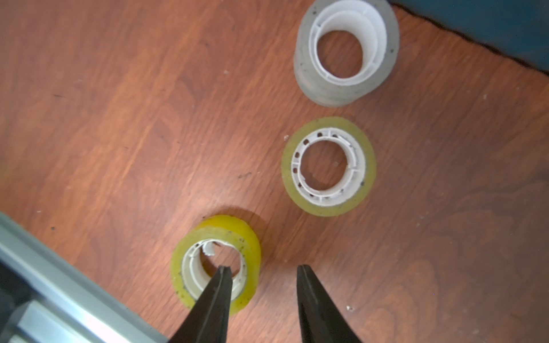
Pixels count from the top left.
Prompt: If the jaws kept going straight ahead, would they pass within 1.8 centimeters of the flat yellowish roll @ 328,208?
Response: no

Prompt: Estimate how far the aluminium rail @ 59,282 sits to the left or right of the gripper tips. (Unit: cm)
Response: left 13.9 centimeters

Prompt: I want to know how far the aluminium rail @ 59,282 is from the camera. (Unit: cm)
Response: 12.8 centimeters

Prompt: In the wrist cam view, is the aluminium rail @ 59,282 up or down from where the gripper points, and by how much? (Unit: cm)
Response: down 3.2 centimeters

